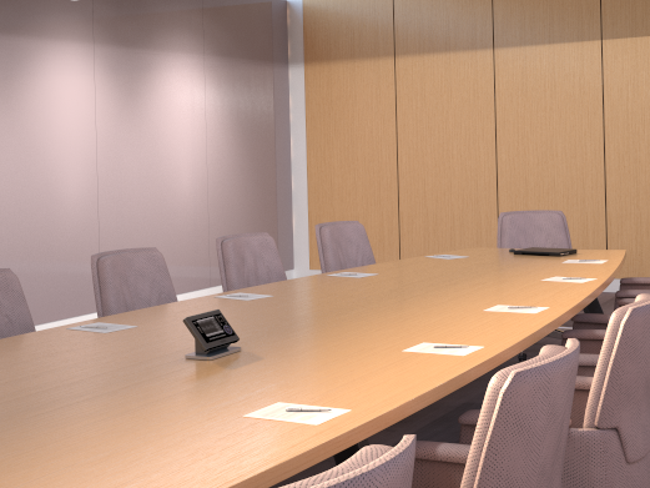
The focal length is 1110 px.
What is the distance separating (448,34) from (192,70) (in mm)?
2588

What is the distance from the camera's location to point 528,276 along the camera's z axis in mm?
5664

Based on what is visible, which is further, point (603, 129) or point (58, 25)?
point (603, 129)

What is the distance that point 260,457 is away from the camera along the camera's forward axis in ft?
8.33

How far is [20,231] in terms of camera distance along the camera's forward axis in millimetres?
8562

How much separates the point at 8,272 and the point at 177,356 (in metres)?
1.42

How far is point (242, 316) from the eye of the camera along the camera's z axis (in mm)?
4646

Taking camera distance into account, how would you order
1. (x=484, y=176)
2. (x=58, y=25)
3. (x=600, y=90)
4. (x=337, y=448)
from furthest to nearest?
1. (x=484, y=176)
2. (x=600, y=90)
3. (x=58, y=25)
4. (x=337, y=448)

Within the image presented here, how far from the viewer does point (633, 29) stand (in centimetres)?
1004

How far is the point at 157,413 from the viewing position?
2993 millimetres

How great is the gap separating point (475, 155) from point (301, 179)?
2040mm

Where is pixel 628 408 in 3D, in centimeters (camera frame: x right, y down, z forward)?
(90, 49, 329)

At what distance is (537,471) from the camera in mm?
2507

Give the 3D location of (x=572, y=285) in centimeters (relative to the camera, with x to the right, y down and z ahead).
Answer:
(118, 20, 527)

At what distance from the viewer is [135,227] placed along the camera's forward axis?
9.74 meters

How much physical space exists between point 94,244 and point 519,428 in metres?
7.25

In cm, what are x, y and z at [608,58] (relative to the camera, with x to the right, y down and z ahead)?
(266, -174, 1018)

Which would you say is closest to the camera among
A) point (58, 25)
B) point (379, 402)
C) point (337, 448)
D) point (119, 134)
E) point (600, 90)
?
point (337, 448)

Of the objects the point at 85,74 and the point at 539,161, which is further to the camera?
the point at 539,161

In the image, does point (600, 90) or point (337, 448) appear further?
point (600, 90)

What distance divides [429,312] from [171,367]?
1.33m

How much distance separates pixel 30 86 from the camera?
8593 millimetres

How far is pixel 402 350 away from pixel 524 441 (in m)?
1.33
